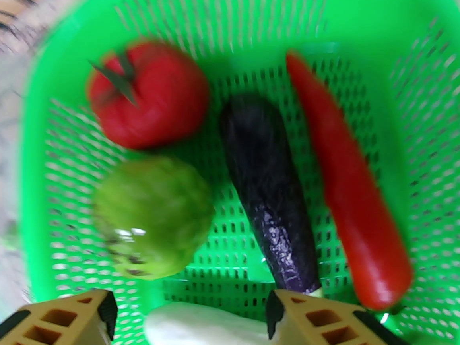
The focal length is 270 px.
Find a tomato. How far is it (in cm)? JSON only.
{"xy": [149, 93], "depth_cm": 15.0}
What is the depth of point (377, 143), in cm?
14.8
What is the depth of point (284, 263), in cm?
13.2
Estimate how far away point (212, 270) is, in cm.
18.4
